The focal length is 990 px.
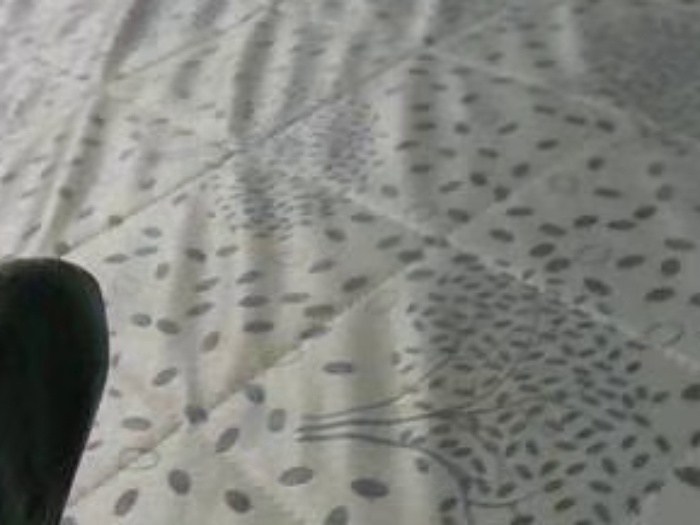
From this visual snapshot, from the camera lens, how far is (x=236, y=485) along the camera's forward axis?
0.806 ft

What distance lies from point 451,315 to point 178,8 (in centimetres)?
28.6

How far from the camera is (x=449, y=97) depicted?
38.4cm

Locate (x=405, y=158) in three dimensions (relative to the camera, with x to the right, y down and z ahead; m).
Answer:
(0.020, -0.037, 0.353)

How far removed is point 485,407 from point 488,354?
20mm

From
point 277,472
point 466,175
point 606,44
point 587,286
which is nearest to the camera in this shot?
point 277,472

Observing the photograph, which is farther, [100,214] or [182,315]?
[100,214]

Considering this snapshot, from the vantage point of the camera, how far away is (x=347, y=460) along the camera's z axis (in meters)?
0.246

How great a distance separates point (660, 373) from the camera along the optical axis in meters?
0.254

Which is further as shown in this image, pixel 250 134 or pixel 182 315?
pixel 250 134

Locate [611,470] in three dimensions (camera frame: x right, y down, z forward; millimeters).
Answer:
(62, 49, 231)

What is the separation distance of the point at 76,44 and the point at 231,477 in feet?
0.999

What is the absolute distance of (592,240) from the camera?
300mm

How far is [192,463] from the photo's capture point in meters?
0.253

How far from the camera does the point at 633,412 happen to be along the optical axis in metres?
0.244

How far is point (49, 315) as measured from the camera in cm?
8.9

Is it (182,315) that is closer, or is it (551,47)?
(182,315)

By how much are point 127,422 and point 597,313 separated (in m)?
0.133

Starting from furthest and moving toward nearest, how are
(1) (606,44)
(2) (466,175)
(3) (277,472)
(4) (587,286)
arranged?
(1) (606,44) > (2) (466,175) > (4) (587,286) > (3) (277,472)

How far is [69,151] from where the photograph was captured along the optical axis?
0.395 meters

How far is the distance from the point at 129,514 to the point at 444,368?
0.089 meters

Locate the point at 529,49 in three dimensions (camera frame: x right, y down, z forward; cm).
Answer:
(7.4, -8.9, 40.6)

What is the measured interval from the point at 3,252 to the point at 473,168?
0.167 meters
